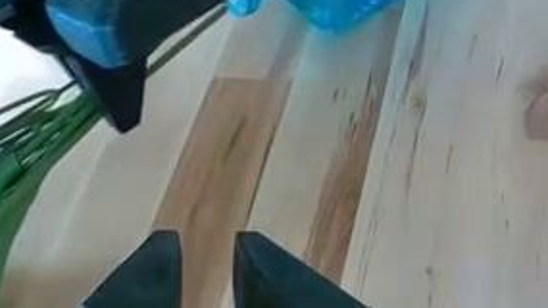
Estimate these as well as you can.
real distance the point at (49, 91) to the point at (141, 191) (inches): 3.9
sensor-to-point at (124, 135) distance (inches): 12.4
lens-to-point at (464, 297) distance (inches): 9.3
the point at (156, 289) camera range (inches): 3.1
viewer distance to the point at (49, 91) (inches): 13.5
the point at (377, 2) depth from viewpoint (inches): 12.6
